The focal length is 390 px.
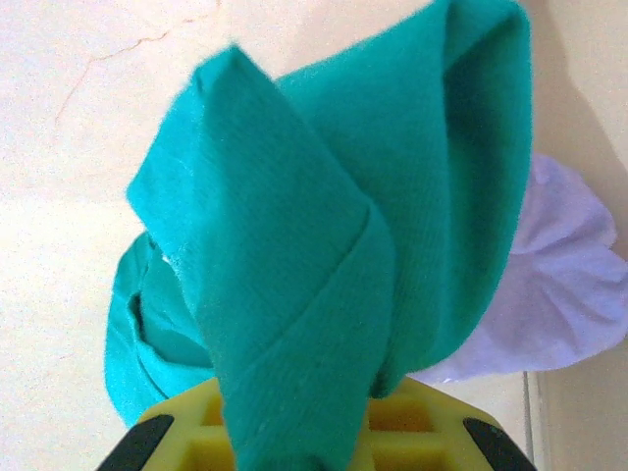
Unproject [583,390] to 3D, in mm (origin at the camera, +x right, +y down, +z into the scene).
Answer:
(212, 121, 299)

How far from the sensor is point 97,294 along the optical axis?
250 mm

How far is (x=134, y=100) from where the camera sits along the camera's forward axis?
0.268 metres

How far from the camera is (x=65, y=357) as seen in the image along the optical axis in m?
0.243

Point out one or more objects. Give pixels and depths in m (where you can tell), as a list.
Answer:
- teal t-shirt (324, 245)
- folded lavender garment (574, 295): 0.247 m

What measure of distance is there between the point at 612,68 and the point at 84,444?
44.5 centimetres

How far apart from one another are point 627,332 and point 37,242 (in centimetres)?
38.5

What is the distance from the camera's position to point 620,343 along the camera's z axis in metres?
0.271

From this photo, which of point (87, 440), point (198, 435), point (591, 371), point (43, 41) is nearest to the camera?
point (198, 435)

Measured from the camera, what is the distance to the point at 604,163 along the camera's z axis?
0.935 feet

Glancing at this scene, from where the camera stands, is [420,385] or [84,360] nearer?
[420,385]

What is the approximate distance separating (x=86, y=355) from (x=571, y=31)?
44.0 cm

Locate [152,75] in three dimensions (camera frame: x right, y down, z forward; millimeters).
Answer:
(-113, -114, 272)

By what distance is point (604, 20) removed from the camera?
0.287 meters

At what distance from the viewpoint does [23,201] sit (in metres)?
0.249

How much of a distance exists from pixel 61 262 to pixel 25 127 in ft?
0.308

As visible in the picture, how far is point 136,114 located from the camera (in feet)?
0.876

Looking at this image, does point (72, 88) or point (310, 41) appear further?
point (310, 41)
